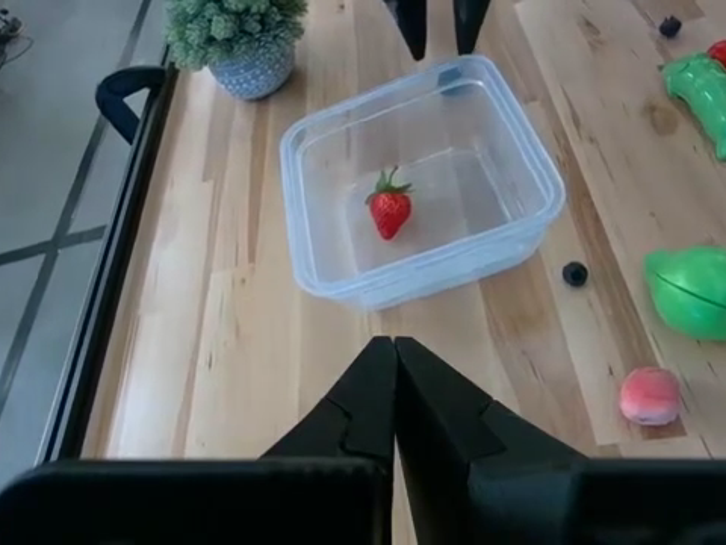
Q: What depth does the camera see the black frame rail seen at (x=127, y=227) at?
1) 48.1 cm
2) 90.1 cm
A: 1
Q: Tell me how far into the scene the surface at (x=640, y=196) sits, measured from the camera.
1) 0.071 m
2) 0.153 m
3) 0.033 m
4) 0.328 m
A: 4
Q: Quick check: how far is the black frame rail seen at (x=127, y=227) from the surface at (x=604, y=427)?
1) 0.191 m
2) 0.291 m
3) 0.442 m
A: 3
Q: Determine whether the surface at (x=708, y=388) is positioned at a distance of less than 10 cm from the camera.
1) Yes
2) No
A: 2
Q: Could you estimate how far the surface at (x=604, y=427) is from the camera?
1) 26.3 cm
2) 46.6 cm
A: 1
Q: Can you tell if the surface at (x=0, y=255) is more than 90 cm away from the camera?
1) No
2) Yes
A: 2
